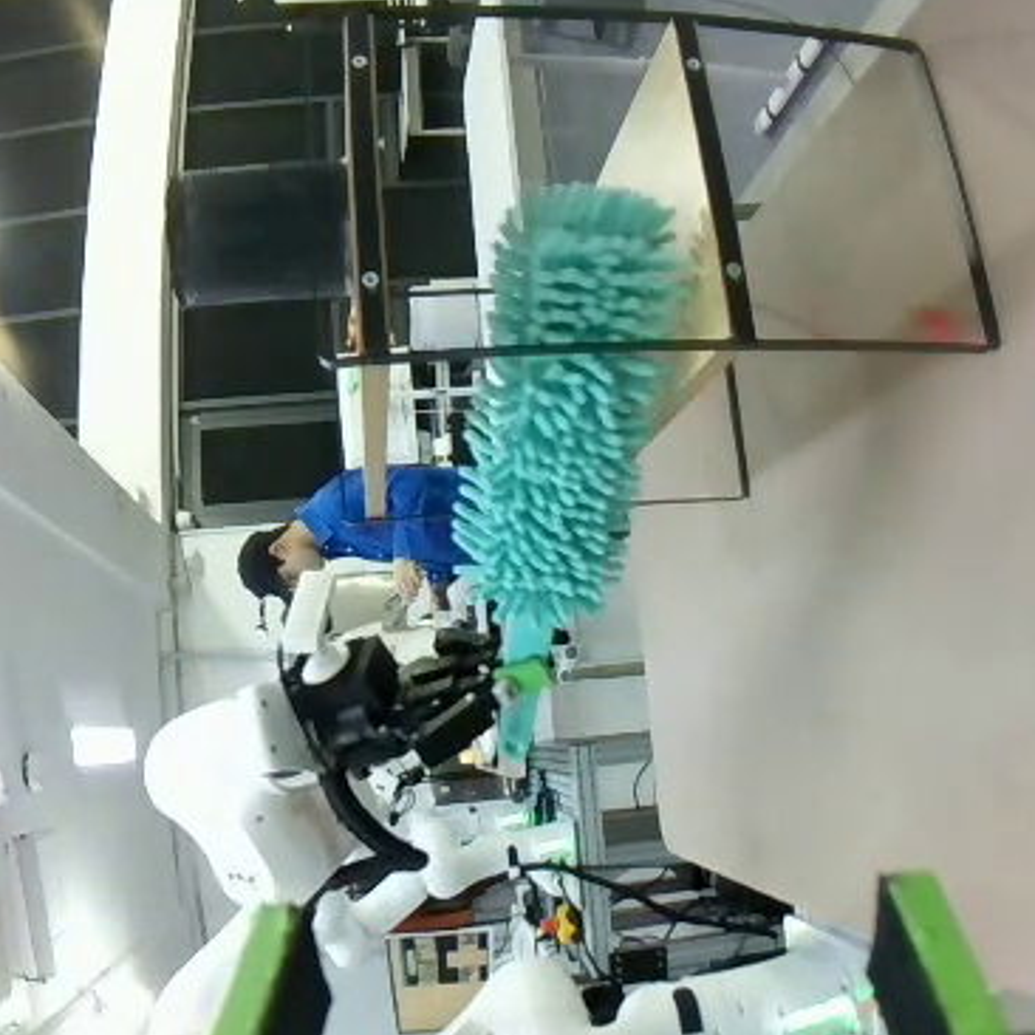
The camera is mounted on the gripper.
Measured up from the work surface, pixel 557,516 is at 0.228 m.
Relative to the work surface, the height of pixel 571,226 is 0.224 m.
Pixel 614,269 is 0.202 m above the work surface.
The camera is 0.341 m above the work surface.
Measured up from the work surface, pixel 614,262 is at 0.203 m.
